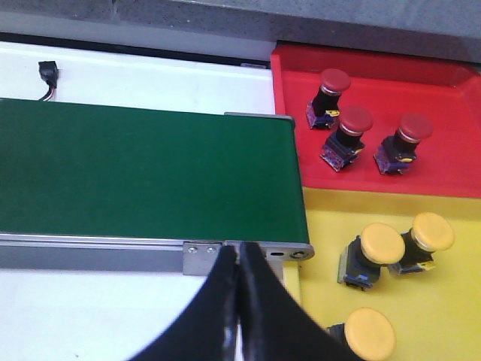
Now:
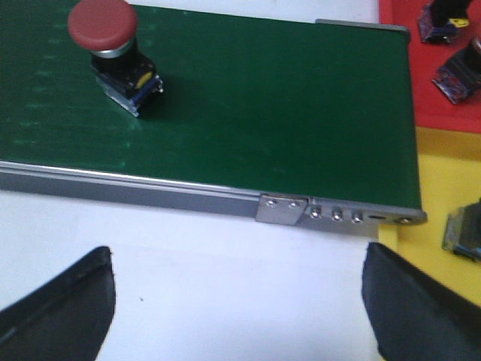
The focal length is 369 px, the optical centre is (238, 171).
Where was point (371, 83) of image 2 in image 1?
[267, 155]
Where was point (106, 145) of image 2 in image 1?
[49, 212]
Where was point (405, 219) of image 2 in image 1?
[299, 254]
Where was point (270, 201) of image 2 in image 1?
[192, 248]
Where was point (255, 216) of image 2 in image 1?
[182, 269]
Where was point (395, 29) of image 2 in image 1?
[284, 118]
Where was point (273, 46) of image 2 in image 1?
[191, 131]
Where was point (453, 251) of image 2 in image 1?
[345, 283]
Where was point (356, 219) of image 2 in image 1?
hidden
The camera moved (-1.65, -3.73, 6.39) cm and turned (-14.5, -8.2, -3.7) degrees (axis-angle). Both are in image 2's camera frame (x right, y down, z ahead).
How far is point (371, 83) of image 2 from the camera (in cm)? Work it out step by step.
Same point in image 1: (267, 155)
Lens distortion: small
Corrected for the turn = (267, 155) rotated by (14.5, 8.2, 3.7) degrees = (328, 61)
Parallax in x = 328 - 371 = -43 px
Pixels from centre = 328 - 238 = 90 px
Depth = (focal length · move right - pixels from centre · move ahead) / parallax = (369 · (-1.65) - 90 · 6.39) / (-43) = (-608.85 - 575.1) / (-43) = -1183.95 / (-43) = 27.5 cm
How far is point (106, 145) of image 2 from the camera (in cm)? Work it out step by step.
Same point in image 1: (49, 212)
Lens distortion: small
Corrected for the turn = (49, 212) rotated by (14.5, 8.2, 3.7) degrees = (111, 108)
Parallax in y = 108 - 145 = -37 px
Pixels from centre = 108 - 171 = -63 px
Depth = (focal length · move down - pixels from centre · move ahead) / parallax = (369 · (-3.73) - (-63) · 6.39) / (-37) = (-1376.37 - (-402.57)) / (-37) = -973.8 / (-37) = 26.3 cm
